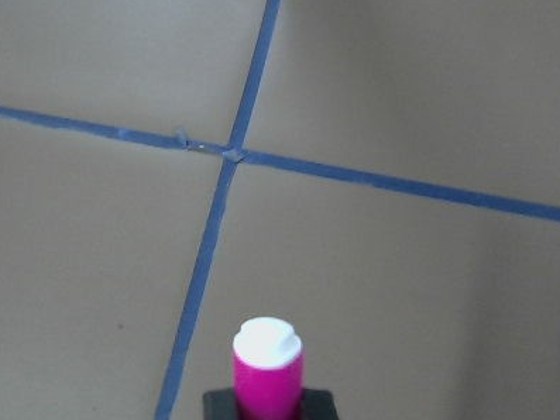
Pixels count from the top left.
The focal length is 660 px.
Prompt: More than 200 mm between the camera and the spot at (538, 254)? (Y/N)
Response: Y

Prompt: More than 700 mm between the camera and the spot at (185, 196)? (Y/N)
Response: N

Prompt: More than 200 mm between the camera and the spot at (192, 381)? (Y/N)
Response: Y

